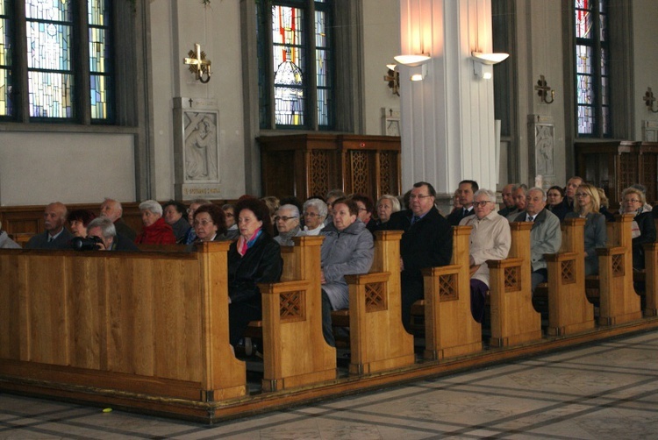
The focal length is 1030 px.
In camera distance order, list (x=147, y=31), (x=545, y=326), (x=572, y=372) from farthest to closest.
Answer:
1. (x=147, y=31)
2. (x=545, y=326)
3. (x=572, y=372)

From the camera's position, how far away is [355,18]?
15.5 metres

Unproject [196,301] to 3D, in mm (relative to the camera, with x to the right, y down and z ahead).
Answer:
(-729, 448, 5664)

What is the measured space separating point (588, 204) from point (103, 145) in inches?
262

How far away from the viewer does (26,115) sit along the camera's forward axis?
40.7ft

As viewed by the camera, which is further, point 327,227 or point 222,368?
point 327,227

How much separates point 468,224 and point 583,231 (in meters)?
1.13

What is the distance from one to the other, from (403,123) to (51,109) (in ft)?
15.6

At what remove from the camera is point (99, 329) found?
6.14m

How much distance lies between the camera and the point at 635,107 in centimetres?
1964

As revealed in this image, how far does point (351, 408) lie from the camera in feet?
19.5

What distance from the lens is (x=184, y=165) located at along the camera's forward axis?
13586mm

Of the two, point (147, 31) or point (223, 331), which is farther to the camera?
point (147, 31)

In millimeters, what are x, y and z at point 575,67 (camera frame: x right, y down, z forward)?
(4541, -2809, 18922)

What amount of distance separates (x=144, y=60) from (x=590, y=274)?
6.89 m

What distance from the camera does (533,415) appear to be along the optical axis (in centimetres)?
557

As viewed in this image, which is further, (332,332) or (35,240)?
(35,240)

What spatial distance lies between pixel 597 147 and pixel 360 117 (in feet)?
17.2

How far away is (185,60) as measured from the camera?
44.3 ft

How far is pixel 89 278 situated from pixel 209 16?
325 inches

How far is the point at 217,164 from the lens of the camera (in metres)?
14.0

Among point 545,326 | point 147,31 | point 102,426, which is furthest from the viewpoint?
point 147,31

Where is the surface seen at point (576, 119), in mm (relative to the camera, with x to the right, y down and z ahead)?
(4589, -1860, 18984)
